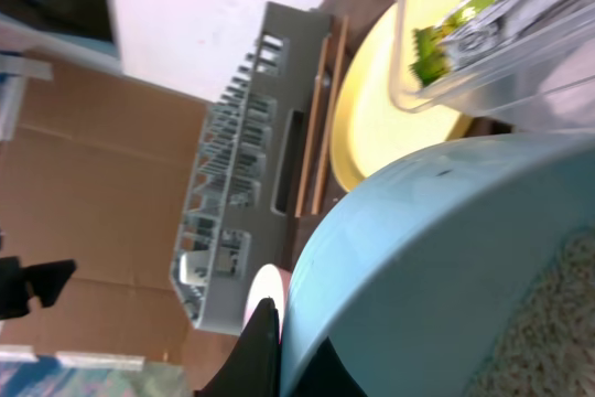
Approach-axis distance from fingertips to the yellow plate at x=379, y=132, please. Measure in mm.
257
how far ahead of the gripper tips is the grey dish rack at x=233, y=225 along its axis
Measure in mm.
335
Give the up/down error between the gripper's forward axis and the light blue bowl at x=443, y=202, measured in the wrist camera view. Measure in mm.
up: 46
need to line the fingers up with the light blue bowl, which way, left or right?
right
